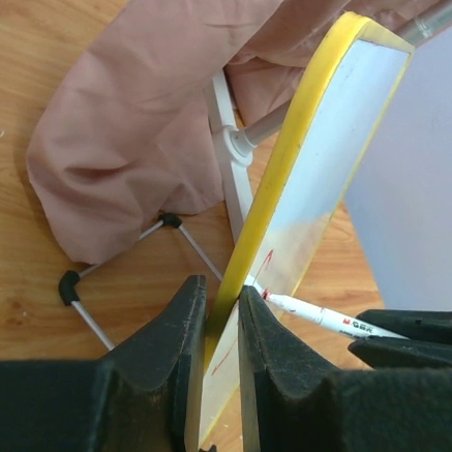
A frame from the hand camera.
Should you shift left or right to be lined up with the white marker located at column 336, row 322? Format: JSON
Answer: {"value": "right"}
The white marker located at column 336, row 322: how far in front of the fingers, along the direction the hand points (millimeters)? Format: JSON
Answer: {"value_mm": 26}
